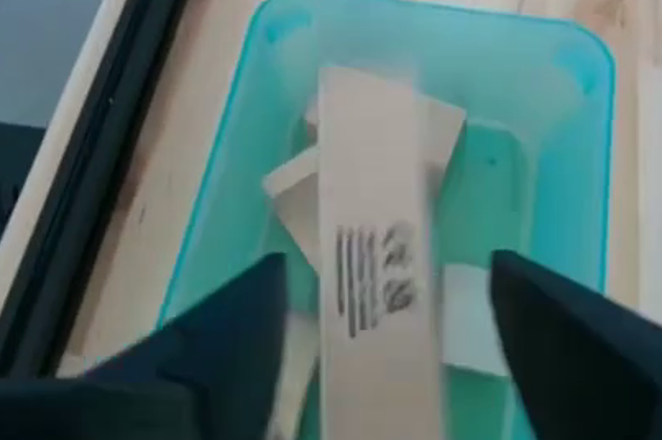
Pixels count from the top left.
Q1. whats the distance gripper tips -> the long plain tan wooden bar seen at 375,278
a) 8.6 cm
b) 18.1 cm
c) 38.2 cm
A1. a

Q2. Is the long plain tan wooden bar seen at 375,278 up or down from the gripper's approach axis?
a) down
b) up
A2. a

